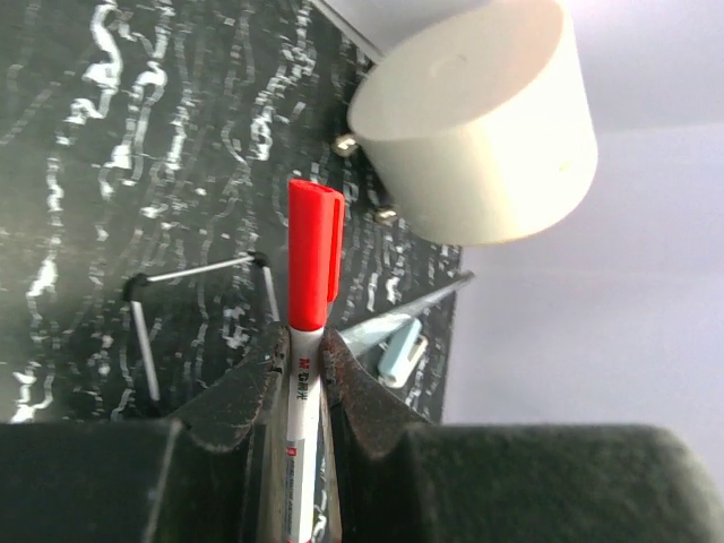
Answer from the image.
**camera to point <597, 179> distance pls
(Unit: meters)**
around 0.867 m

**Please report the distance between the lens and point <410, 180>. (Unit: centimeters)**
around 54.3 cm

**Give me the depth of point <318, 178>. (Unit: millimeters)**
around 571 mm

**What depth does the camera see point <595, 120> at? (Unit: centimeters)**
around 82.8 cm

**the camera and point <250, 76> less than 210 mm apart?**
nope

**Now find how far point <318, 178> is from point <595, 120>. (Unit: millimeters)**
around 515 mm

